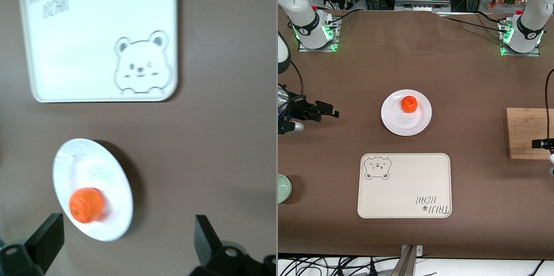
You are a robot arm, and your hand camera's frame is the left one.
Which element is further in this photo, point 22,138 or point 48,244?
point 22,138

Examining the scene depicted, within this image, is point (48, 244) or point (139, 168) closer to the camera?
point (48, 244)

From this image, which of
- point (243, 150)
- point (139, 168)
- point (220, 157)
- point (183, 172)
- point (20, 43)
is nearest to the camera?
point (243, 150)

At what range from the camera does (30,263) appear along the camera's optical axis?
10.0 centimetres

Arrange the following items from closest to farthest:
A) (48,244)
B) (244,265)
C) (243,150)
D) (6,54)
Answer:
(244,265), (48,244), (243,150), (6,54)

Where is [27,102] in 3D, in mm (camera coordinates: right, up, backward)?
(-287, 92, -589)

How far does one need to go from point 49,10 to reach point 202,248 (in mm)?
536

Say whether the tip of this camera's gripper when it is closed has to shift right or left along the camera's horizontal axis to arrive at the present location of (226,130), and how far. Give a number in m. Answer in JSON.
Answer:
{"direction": "right", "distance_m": 0.136}

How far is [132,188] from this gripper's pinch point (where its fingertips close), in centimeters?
28.8

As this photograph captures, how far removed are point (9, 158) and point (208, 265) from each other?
0.744m

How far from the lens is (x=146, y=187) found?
0.428 meters

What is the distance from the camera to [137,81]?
39.1 centimetres

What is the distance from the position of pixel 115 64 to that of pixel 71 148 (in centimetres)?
20.0

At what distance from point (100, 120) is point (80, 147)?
70 millimetres

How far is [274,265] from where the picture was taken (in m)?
0.092

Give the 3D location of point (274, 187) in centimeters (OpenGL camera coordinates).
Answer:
(19.2, -7.0, -30.4)

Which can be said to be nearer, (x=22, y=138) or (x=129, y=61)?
(x=129, y=61)

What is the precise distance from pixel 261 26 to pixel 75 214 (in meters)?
0.460

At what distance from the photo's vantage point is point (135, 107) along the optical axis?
0.407 m

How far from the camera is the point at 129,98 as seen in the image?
0.406 metres

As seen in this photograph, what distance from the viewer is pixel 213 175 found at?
35.1cm

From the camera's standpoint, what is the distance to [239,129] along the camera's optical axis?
0.317m

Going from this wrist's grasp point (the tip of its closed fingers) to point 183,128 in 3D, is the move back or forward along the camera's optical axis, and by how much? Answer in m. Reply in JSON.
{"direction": "forward", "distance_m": 0.200}

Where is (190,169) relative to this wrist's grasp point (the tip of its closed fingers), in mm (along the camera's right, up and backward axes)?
(94, 8, -206)

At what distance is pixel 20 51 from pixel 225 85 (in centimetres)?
50.7

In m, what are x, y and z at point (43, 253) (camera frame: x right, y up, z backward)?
(-0.051, -0.063, -0.121)

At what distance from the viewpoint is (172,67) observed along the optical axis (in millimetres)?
350
